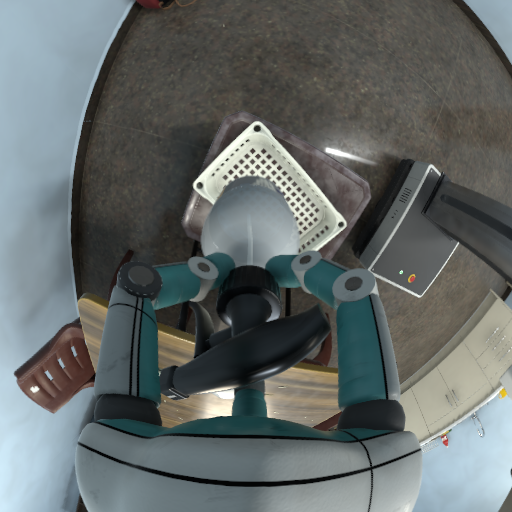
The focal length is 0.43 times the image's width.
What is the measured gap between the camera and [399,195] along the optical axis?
0.80m

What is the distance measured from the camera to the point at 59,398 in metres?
0.56

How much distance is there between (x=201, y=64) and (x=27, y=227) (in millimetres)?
1048

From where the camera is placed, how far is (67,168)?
28.72 inches

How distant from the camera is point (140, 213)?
1.00 m

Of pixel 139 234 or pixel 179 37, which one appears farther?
pixel 139 234

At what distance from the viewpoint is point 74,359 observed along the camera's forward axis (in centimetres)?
69.6

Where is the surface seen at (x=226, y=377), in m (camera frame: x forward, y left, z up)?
(0.076, 0.012, -0.048)

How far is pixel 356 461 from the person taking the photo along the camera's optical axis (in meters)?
0.02

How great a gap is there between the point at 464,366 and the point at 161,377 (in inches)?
108.45

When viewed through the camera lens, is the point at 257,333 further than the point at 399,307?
No

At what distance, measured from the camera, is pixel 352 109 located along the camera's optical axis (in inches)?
30.05

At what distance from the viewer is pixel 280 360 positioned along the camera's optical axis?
72 millimetres

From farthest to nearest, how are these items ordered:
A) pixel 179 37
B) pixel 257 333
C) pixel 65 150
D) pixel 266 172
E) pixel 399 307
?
1. pixel 399 307
2. pixel 65 150
3. pixel 179 37
4. pixel 266 172
5. pixel 257 333

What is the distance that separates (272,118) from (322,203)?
0.58 m

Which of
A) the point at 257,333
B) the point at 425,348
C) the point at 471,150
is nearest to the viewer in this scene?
the point at 257,333

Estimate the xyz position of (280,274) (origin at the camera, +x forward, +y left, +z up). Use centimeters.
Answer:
(11.5, -1.3, -1.0)

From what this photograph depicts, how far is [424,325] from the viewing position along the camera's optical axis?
1.48m

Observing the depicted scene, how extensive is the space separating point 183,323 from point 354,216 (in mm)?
552

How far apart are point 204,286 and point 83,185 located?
1294 millimetres

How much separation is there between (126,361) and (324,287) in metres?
0.08

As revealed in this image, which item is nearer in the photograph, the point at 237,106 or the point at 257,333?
the point at 257,333

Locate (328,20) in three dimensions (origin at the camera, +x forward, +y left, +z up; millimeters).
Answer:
(534, -331, 1074)
